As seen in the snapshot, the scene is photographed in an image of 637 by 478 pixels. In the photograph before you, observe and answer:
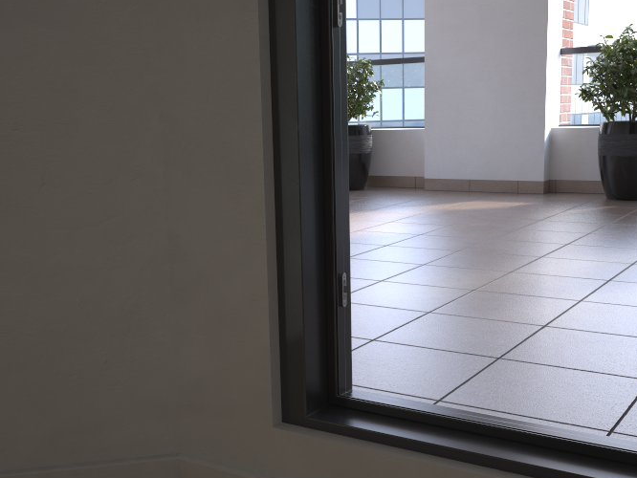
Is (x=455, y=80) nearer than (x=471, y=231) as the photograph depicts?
No

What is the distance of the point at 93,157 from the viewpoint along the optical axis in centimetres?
163

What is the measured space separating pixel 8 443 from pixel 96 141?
63 cm

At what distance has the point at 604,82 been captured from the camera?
5906 millimetres

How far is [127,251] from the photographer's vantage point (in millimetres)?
1675

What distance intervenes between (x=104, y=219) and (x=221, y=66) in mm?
380

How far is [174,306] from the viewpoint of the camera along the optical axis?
171 cm

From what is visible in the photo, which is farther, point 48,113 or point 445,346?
point 445,346

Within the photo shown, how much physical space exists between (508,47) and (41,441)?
220 inches

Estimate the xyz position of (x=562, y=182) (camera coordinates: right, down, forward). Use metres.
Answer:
(1.89, -0.44, 6.63)

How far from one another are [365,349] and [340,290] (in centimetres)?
86

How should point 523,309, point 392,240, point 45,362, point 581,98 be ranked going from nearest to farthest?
1. point 45,362
2. point 523,309
3. point 392,240
4. point 581,98

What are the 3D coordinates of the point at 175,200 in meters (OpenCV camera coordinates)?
(-0.28, -0.08, 1.66)

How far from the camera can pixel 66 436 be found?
1.70 metres

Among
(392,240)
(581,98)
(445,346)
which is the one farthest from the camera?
(581,98)

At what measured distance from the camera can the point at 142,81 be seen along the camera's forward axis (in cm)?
163

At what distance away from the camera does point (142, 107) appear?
1641mm

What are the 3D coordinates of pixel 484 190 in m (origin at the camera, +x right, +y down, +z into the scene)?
(1.32, -0.38, 6.82)

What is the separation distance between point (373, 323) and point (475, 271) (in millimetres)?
963

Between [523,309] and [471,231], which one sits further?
[471,231]

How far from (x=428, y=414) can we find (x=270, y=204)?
48 centimetres

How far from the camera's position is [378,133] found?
7.43 m

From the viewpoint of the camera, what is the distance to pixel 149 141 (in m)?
1.65
